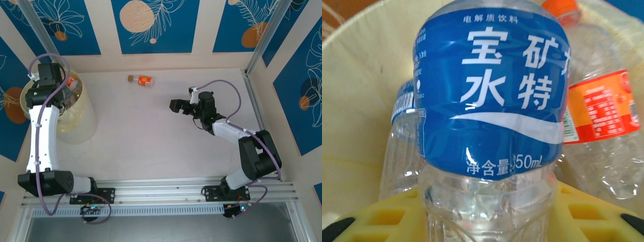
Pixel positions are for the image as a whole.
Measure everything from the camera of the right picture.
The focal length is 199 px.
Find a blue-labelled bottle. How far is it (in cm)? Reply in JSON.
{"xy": [490, 101], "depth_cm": 6.0}
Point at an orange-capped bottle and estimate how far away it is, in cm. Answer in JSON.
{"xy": [604, 108], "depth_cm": 13.1}
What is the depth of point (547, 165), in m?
0.071
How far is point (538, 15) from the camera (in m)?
0.064
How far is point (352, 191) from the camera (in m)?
0.173
